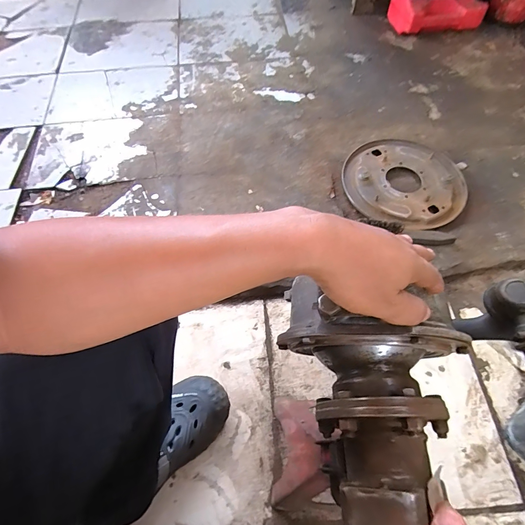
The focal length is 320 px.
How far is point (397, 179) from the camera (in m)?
0.842
